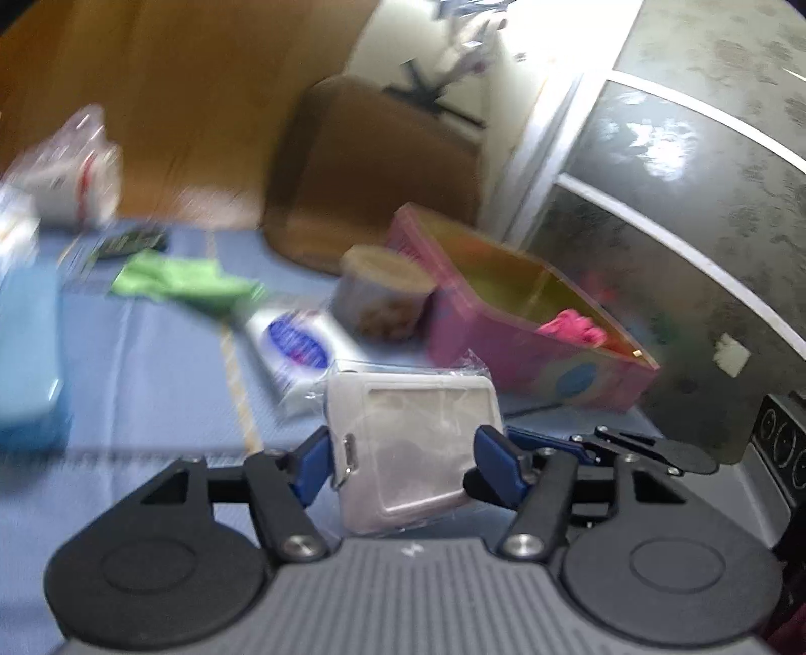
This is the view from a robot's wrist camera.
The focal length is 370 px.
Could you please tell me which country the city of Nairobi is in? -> Nairobi is in Kenya.
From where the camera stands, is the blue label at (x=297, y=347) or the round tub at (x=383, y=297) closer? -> blue label
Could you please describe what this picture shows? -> A gripper is at a white rectangular item in clear plastic above a blue surface, with a pink open box, a green cloth and other items behind it, and a brown chair in the background.
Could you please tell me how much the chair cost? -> I'm sorry, but the photo can't tell me the chair's price.
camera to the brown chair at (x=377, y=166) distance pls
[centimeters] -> 49.6
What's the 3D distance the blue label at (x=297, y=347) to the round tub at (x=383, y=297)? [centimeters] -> 8.8
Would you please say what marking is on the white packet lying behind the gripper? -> It has a blue oval marking on it.
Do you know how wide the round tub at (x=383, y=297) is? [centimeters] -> 7.4
